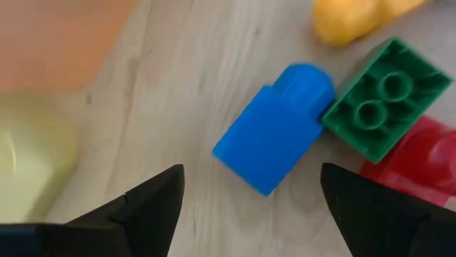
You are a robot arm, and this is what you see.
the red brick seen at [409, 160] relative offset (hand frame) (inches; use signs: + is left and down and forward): [-2.6, -0.4, -0.3]
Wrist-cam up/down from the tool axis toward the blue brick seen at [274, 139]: up
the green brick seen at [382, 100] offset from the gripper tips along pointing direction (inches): 0.2
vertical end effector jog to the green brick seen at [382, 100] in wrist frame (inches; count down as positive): -1.3
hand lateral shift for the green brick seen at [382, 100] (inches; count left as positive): -2.3
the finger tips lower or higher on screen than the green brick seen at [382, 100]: lower
